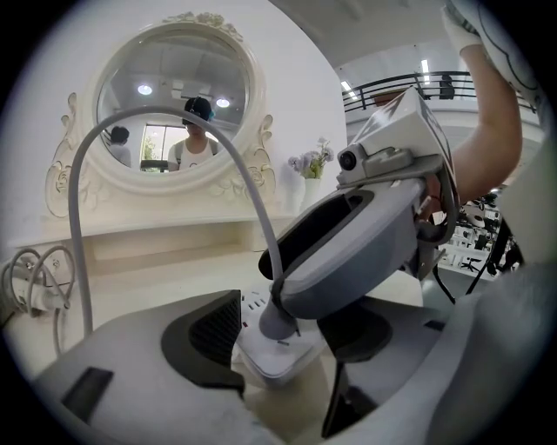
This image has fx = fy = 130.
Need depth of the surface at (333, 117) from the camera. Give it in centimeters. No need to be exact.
around 70 cm
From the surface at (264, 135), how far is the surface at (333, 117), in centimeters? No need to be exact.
around 65 cm
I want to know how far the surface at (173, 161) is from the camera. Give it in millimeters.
around 263 mm
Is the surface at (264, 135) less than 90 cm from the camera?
yep
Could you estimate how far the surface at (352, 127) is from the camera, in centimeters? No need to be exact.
around 256 cm
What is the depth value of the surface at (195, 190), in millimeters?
around 296 mm
